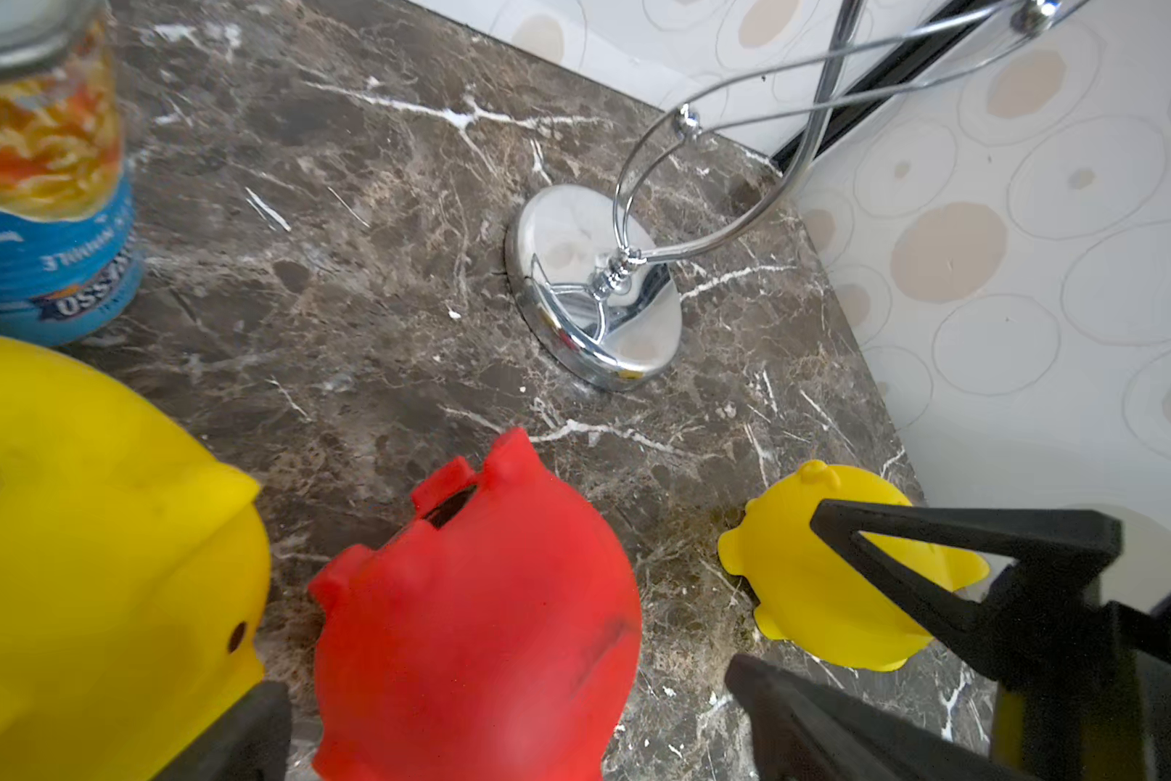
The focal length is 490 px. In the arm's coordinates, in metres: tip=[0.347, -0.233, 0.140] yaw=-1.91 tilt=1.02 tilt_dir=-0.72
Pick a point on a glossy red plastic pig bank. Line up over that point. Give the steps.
Glossy red plastic pig bank: pixel (474, 602)
Going straight down, the gripper lands at: (444, 702)
Gap right in the image ≈ 0.006 m
Gap up in the image ≈ 0.022 m
Image right, in the arm's axes = (cos(yaw), sin(yaw)) = (cos(-1.91), sin(-1.91)) = (-0.333, -0.943)
Image up, in the arm's axes = (-sin(yaw), cos(yaw)) = (0.943, -0.333)
Move = gap right × image right + gap up × image up = 0.006 × (-0.333, -0.943) + 0.022 × (0.943, -0.333) = (0.019, -0.013) m
Goal = tip + move = (0.347, -0.233) + (0.019, -0.013) = (0.366, -0.246) m
Distance to move = √(0.019² + (-0.013)²) = 0.023 m
Lined up before the move (within 0.02 m)? 0.023 ≥ 0.02, so no
